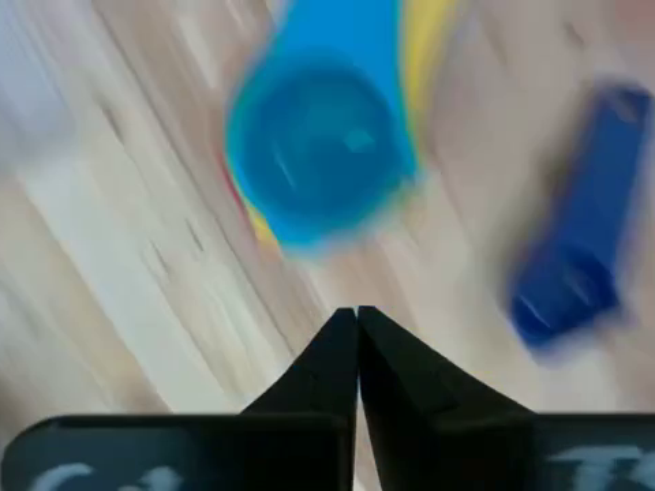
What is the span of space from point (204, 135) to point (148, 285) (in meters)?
0.099

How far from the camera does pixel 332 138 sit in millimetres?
171

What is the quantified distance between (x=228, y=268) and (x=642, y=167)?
21.4 centimetres

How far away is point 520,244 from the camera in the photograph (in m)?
0.235

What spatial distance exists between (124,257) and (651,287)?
0.293 m

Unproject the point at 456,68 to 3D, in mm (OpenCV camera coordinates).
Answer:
(61, -84, 213)

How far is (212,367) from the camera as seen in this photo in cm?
27.8

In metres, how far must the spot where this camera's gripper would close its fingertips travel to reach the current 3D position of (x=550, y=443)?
0.075

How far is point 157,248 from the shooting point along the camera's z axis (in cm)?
25.7

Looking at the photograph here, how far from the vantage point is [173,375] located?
283 mm

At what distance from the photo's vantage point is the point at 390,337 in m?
0.086

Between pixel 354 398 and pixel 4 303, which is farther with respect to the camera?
pixel 4 303

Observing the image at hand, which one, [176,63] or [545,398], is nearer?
[176,63]

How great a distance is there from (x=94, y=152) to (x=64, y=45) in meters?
0.056

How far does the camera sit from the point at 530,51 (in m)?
0.208

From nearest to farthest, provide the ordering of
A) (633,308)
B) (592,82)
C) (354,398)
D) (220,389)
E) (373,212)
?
(354,398) < (373,212) < (592,82) < (633,308) < (220,389)

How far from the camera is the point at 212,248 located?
0.254 metres

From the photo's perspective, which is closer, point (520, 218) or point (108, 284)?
point (520, 218)

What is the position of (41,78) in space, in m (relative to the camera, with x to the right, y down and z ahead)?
(-0.155, -0.091, 0.234)

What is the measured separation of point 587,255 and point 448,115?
3.72 inches

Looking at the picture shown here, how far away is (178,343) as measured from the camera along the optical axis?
0.275 m

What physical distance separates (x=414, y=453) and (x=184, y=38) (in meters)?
0.223

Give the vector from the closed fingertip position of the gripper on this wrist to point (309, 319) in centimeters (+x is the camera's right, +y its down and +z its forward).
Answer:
(-1.8, 2.4, 15.1)

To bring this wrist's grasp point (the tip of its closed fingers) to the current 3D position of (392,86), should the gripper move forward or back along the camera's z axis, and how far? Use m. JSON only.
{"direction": "forward", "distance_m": 0.044}

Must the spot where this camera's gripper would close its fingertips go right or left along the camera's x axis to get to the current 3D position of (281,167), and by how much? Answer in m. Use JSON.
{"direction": "left", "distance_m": 0.025}

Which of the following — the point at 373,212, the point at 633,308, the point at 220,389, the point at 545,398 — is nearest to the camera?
the point at 373,212

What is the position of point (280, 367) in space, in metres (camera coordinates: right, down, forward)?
(-0.029, 0.076, 0.273)
